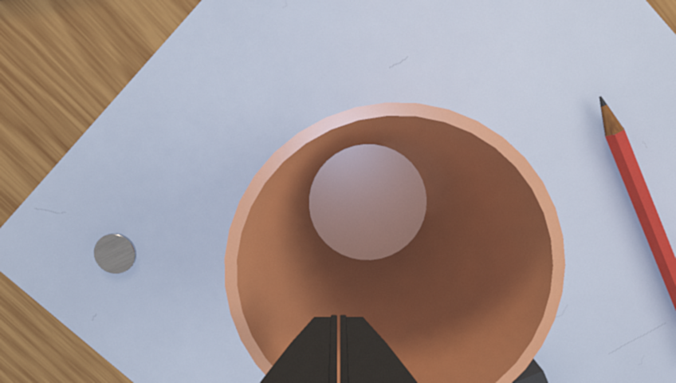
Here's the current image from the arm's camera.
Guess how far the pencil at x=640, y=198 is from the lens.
From the lens, the pencil at x=640, y=198 is about 20.6 centimetres away.
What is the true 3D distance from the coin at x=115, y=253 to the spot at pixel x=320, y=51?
The segment joining the coin at x=115, y=253 and the spot at pixel x=320, y=51 has a length of 12.9 centimetres.
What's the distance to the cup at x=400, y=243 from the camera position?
In camera coordinates, the cup at x=400, y=243 has a depth of 21.3 centimetres.
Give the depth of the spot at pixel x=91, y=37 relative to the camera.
The camera is separated from the spot at pixel x=91, y=37 by 20.2 centimetres.
